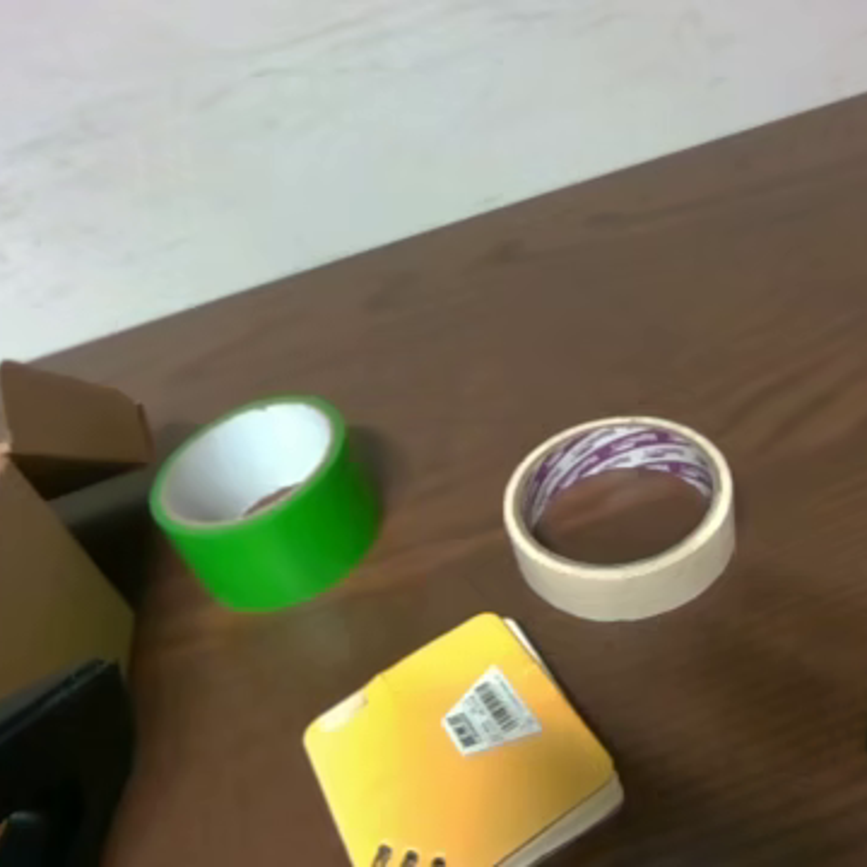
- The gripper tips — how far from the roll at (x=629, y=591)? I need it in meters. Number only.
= 0.189
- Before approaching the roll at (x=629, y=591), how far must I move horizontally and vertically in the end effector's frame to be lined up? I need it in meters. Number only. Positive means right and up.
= 0.046, -0.096
